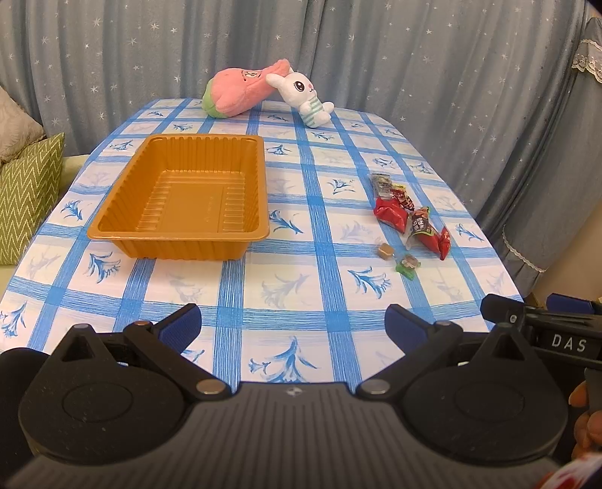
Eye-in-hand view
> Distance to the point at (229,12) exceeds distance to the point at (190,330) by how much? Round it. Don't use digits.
twenty-two inches
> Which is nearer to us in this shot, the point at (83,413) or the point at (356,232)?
the point at (83,413)
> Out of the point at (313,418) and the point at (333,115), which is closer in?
the point at (313,418)
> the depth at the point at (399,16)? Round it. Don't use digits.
twenty-seven inches
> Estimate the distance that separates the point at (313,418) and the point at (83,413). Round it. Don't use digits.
two inches
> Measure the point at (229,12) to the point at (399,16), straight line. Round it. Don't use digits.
twenty-three inches
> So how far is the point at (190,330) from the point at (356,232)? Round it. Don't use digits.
fourteen inches
